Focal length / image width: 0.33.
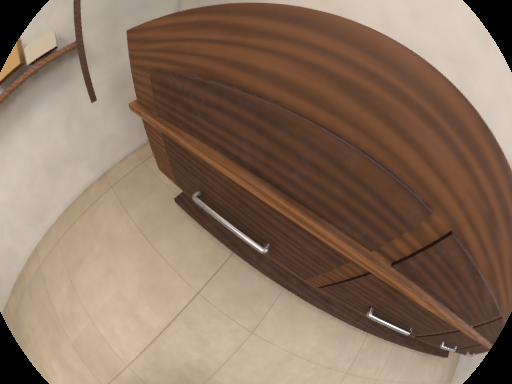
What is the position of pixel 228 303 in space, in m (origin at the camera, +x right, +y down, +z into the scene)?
(-0.182, 0.740, 0.953)

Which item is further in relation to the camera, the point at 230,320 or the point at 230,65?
the point at 230,320

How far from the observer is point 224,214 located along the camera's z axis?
2.320 feet

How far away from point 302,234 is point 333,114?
1.093 feet

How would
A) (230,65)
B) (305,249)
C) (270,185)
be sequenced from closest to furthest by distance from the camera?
(230,65) < (270,185) < (305,249)

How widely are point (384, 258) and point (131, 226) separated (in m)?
1.585

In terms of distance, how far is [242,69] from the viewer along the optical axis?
25.5cm

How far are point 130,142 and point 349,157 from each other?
2.099 metres

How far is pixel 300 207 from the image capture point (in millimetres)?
378

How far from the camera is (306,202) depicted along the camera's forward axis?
36.8 cm

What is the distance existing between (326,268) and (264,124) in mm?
483

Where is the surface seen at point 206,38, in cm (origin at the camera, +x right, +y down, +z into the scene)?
(-10.1, -31.2, 23.6)

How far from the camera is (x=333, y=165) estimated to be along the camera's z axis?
269 millimetres

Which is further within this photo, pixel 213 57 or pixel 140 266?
pixel 140 266

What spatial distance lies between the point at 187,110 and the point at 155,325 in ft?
4.168

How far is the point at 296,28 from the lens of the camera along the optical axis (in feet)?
0.517

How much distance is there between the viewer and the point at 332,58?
165 millimetres

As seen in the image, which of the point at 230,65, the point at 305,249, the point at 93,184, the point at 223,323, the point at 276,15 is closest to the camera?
the point at 276,15

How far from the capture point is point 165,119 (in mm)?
511

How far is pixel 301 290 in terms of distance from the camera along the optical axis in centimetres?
98.4

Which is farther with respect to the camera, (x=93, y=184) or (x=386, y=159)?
(x=93, y=184)

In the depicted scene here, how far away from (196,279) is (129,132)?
165.6 centimetres

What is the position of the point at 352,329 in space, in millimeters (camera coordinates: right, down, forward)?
(758, 1080, 872)
